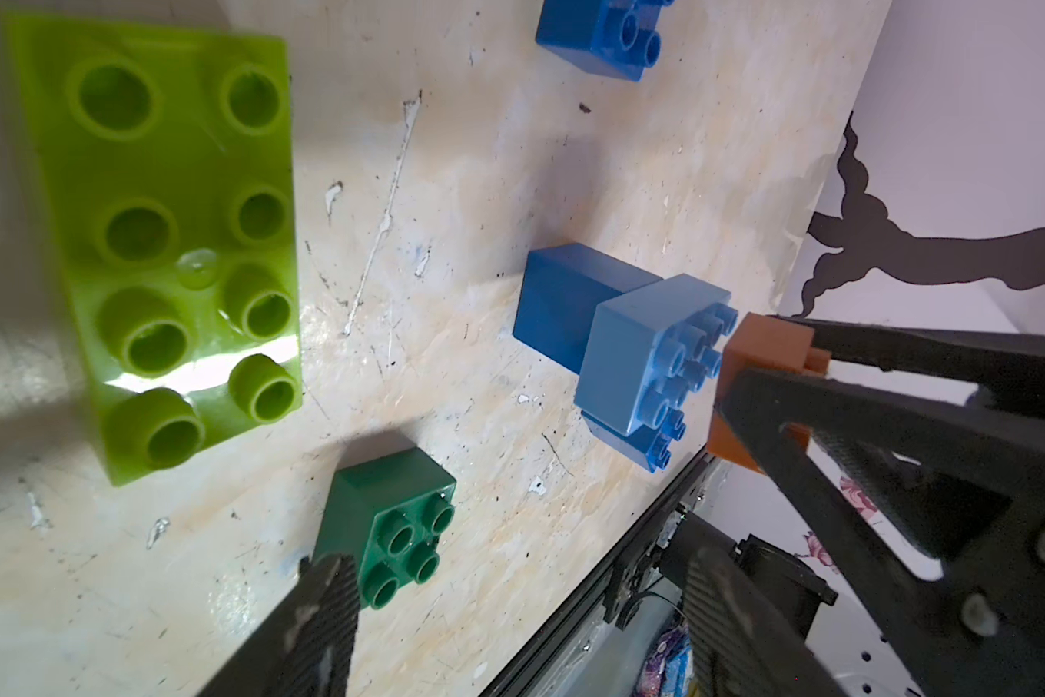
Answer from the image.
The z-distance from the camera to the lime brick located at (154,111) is 6.4 centimetres.
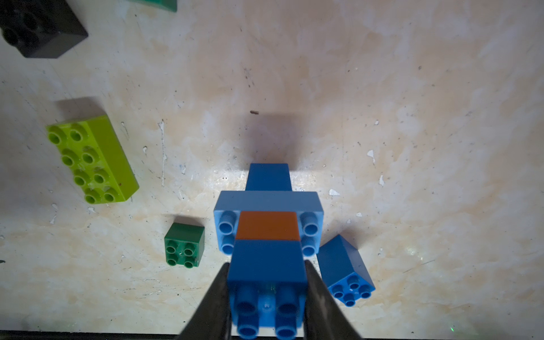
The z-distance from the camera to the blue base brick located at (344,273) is 16.2 centimetres.
